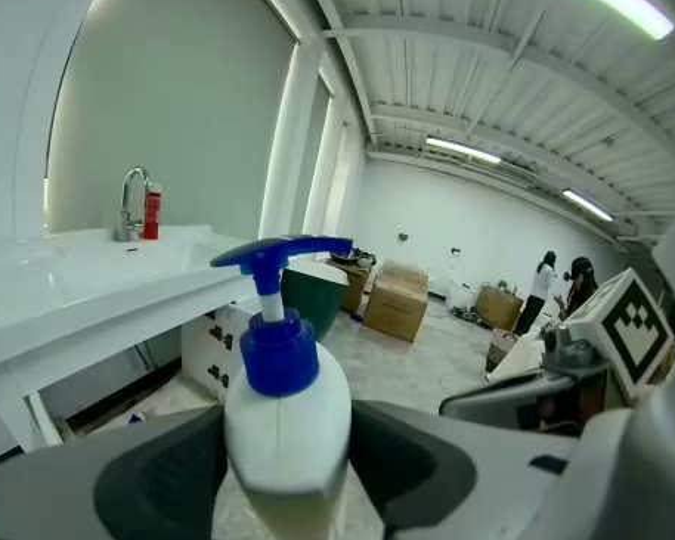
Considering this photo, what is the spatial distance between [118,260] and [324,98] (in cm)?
291.2

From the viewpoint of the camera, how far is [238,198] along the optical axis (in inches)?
57.40

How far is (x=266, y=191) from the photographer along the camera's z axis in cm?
182.2

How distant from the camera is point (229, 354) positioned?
0.68 meters

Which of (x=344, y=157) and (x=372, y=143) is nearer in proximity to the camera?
(x=344, y=157)

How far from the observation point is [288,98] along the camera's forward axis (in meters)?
1.66

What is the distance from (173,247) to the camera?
70.1 centimetres

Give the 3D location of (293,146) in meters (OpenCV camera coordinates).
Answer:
(-0.334, -1.043, 1.748)

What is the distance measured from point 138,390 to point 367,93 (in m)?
4.29

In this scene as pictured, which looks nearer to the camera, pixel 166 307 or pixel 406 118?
pixel 166 307

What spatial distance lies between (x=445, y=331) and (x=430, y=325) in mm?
224

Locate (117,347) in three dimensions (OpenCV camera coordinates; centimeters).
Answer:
(-41.6, 14.3, 28.2)

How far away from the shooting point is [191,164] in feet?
3.22

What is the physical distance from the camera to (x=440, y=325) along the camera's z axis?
3204 mm

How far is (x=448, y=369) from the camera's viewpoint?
1.99 metres

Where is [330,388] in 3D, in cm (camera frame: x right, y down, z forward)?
(-0.1, 4.5, 7.8)

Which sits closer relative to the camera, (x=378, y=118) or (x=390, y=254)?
(x=378, y=118)

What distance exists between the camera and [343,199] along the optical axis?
3.80 m

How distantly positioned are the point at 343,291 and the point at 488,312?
3943 mm

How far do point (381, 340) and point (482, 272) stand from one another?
3.67 metres

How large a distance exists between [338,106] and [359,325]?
2.81 meters

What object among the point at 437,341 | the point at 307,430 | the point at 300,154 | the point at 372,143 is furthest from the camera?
the point at 372,143

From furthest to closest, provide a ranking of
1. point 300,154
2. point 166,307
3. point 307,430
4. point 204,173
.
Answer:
point 300,154
point 204,173
point 166,307
point 307,430
